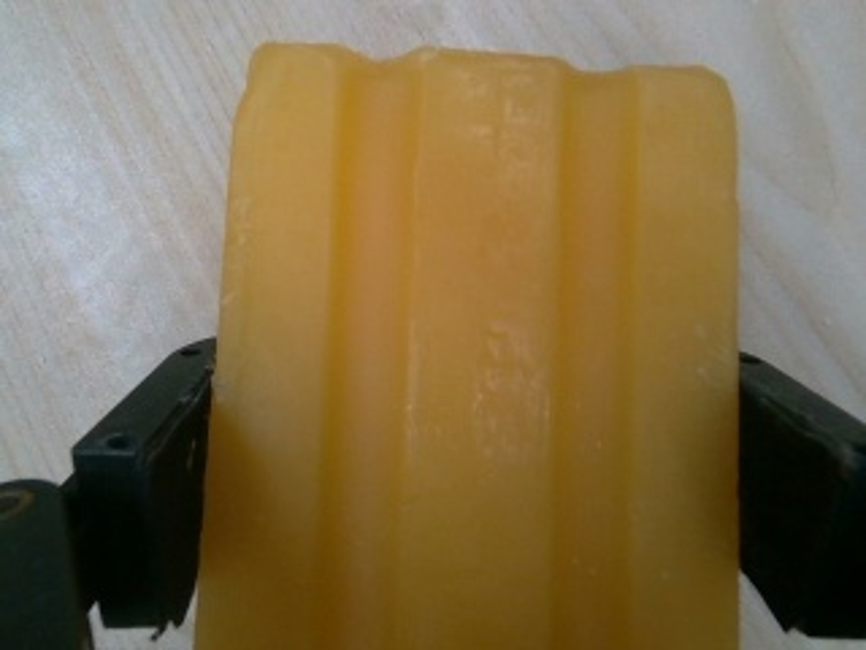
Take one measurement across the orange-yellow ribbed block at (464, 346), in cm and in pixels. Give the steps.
Physical span: about 6.7 cm
Edge pixels: (217, 346), (734, 346)
Span in the image = 734 - 217 = 517 px
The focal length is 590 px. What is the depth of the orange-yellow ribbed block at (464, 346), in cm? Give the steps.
Distance from the camera = focal length * physical span / span in the image = 590 * 6.7 / 517 = 7.6 cm
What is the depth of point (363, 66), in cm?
7.7
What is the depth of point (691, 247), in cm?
7.5
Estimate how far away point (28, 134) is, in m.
0.110
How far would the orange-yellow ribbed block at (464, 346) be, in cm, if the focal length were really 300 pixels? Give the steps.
Distance from the camera = focal length * physical span / span in the image = 300 * 6.7 / 517 = 3.9 cm
